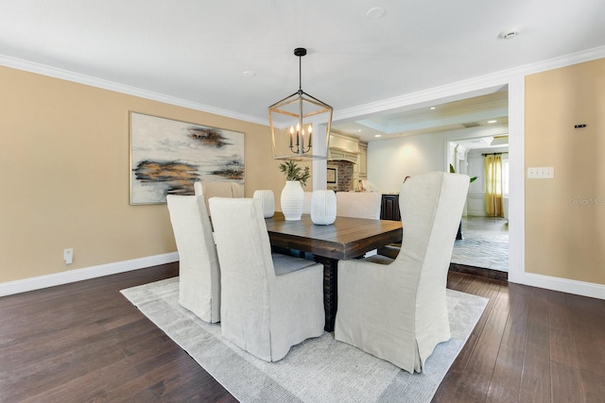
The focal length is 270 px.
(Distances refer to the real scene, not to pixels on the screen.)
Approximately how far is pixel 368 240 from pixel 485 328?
1.15 meters

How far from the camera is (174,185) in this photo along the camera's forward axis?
3.67 meters

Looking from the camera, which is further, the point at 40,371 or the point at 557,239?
the point at 557,239

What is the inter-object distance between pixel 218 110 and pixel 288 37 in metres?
2.25

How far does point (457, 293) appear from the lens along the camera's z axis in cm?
253

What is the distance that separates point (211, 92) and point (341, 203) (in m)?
2.25

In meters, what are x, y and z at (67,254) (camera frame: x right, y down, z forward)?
(-2.52, 0.57, 2.88)

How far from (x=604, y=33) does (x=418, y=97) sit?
1.63m

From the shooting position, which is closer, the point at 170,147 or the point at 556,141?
the point at 556,141

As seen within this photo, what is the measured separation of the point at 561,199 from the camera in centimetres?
262

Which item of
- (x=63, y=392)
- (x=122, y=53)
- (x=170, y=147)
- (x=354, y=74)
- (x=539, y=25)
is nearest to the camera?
(x=63, y=392)

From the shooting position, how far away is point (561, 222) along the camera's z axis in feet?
8.62

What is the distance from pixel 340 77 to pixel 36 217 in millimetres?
3508

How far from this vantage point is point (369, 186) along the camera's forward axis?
21.6 ft

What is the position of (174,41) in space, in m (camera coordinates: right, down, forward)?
(-1.10, -1.37, 2.30)

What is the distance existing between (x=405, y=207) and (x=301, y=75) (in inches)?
87.4

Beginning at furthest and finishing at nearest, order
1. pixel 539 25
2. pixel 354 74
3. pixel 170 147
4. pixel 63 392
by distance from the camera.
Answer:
pixel 170 147 → pixel 354 74 → pixel 539 25 → pixel 63 392

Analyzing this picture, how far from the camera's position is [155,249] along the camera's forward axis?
11.7 ft

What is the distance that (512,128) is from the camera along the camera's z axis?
286cm

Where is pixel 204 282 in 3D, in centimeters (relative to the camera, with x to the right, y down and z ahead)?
(-73, 61, 201)

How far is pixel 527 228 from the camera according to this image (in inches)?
110

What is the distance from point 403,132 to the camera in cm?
606
